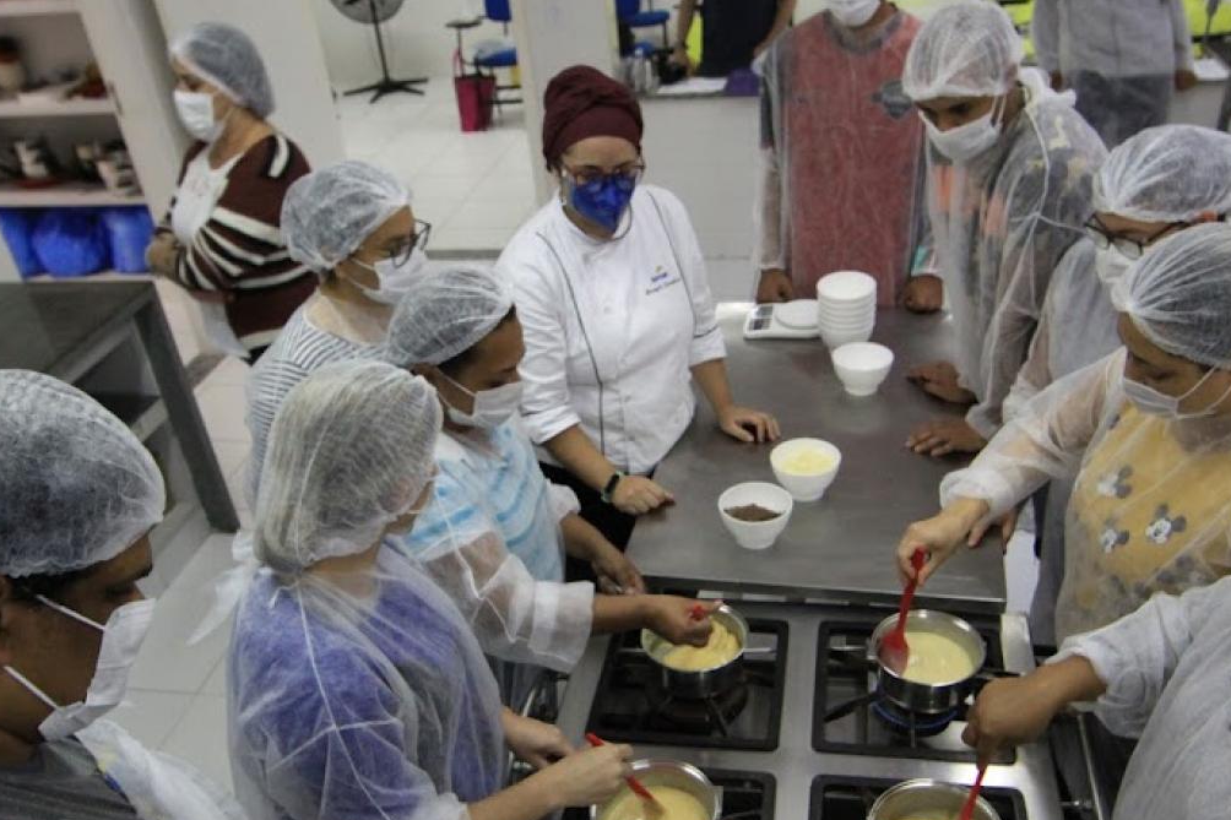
Query: is the white face mask located at 103,674 over 0.08m wide
Result: yes
Query: how far between the red spatula located at 900,631 and the white face mask located at 103,674
Report lengths in m.
Result: 0.95m
Query: what depth is the red spatula located at 900,631 at
Report lengths in m.
Result: 1.56m
